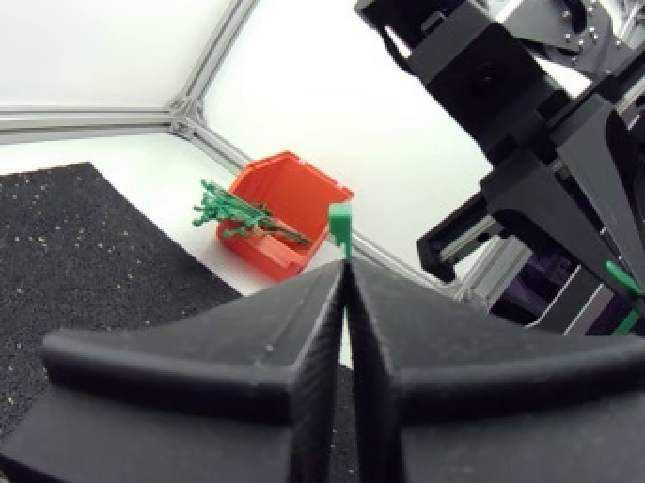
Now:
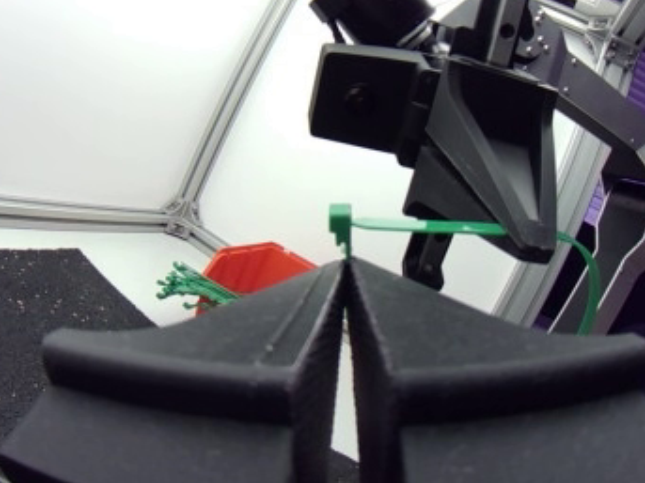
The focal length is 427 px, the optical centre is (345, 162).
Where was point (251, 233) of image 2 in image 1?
[259, 138]
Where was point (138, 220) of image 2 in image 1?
[141, 122]
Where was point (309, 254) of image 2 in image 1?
[324, 164]
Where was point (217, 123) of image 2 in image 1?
[230, 19]
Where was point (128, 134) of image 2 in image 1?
[140, 31]
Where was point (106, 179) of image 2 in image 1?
[112, 80]
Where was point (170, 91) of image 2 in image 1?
out of view
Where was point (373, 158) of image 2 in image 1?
[394, 73]
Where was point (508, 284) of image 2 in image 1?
hidden
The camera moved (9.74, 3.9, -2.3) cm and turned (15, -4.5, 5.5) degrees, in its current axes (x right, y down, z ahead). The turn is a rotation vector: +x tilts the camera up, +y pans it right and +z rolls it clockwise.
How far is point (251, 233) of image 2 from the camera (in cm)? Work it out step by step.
Same point in image 1: (259, 138)
Lens distortion: small
Without the rotation = (259, 138) rotated by (-15, 4.5, -5.5) degrees = (296, 257)
Shift in x = 296 - 251 = 45 px
Pixels from centre = 296 - 345 = -49 px
Depth = (focal length * move right - pixels from centre * move ahead) / shift = (427 * 9.74 - (-49) * (-2.3)) / 45 = (4158.98 - 112.7) / 45 = 4046.28 / 45 = 89.9 cm
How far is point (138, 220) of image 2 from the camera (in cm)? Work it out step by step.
Same point in image 1: (141, 122)
Lens distortion: too large to triangulate
Estimated depth ~ 79.3 cm
